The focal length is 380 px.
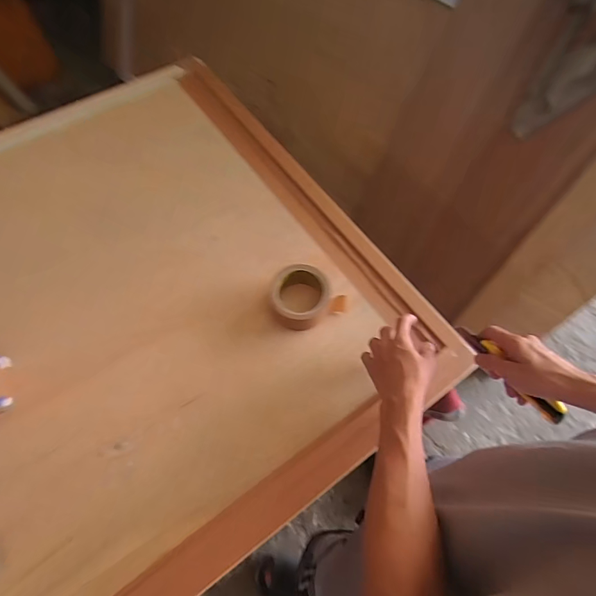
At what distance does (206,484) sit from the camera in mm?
529

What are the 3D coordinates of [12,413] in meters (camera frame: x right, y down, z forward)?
(-0.413, 0.167, 0.549)

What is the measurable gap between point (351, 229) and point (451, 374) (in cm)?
29.9

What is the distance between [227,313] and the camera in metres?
0.643

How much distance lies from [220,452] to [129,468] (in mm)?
126

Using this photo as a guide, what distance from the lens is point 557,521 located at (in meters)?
0.223

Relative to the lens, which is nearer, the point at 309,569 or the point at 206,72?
the point at 309,569

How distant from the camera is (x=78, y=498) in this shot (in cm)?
51.0

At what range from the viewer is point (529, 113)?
3.119 feet

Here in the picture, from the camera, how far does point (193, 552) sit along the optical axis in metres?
0.493

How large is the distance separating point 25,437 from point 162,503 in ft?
0.708

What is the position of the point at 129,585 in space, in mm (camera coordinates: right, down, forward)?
(-211, 361, 478)

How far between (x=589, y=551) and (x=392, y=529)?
17.4 centimetres

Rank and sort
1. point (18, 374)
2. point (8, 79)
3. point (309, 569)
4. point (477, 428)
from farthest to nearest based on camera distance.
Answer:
1. point (8, 79)
2. point (477, 428)
3. point (309, 569)
4. point (18, 374)

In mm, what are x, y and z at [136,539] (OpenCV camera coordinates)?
(-211, 316, 497)

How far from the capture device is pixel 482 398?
131.7 cm

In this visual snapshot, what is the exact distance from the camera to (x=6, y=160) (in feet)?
2.236

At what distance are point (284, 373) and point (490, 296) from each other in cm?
89.1

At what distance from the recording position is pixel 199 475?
1.753 ft

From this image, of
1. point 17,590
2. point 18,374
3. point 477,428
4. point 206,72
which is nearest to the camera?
point 17,590

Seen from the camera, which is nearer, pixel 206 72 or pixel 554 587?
pixel 554 587

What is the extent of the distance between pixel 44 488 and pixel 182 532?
7.64 inches

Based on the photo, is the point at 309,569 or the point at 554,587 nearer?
the point at 554,587
